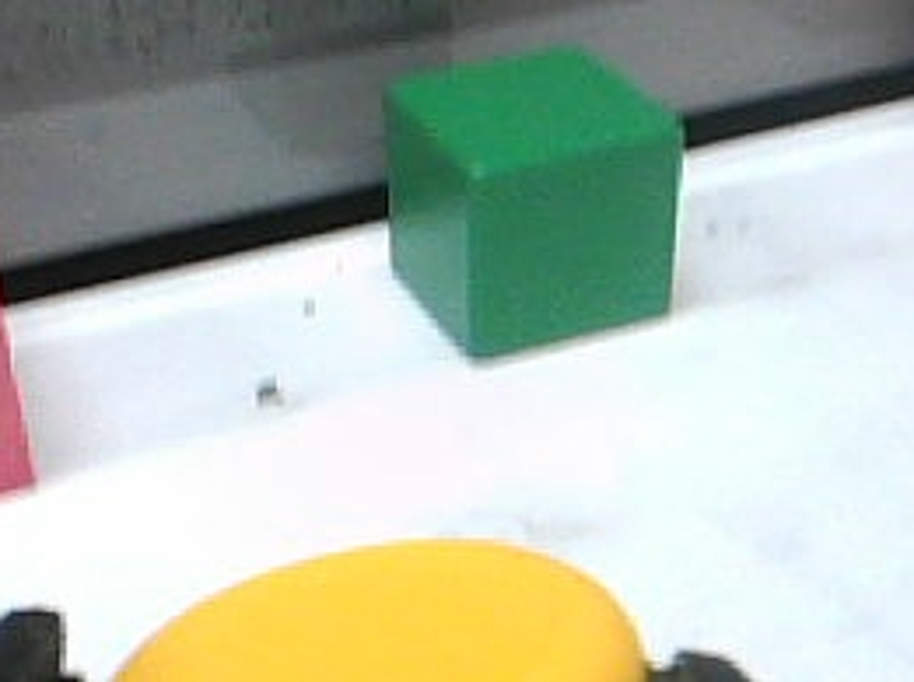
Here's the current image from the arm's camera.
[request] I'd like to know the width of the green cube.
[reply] 6.6 cm
